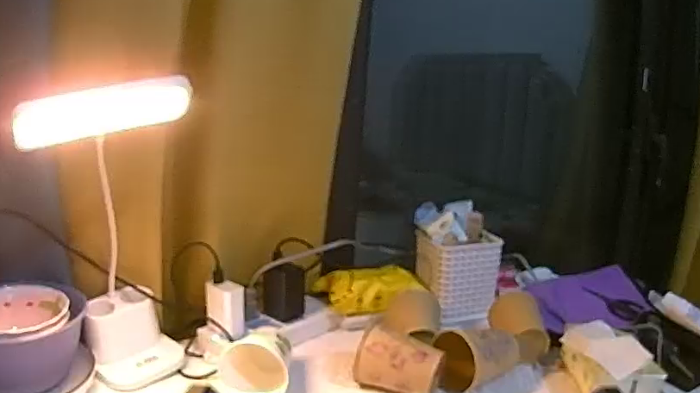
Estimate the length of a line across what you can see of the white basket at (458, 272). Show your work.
True size ≈ 11.0 cm
Edges: (419, 279), (497, 280)
Size in pixels = sqrt((497 - 419)^2 + (280 - 279)^2) = 78 px
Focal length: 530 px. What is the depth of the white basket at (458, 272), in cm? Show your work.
Depth = focal length * true size / size in pixels = 530 * 11.0 / 78 = 74.7 cm
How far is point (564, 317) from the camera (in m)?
0.708
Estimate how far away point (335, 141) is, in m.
0.661
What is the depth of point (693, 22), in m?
1.048
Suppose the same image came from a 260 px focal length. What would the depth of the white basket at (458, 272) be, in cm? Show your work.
Depth = focal length * true size / size in pixels = 260 * 11.0 / 78 = 36.7 cm
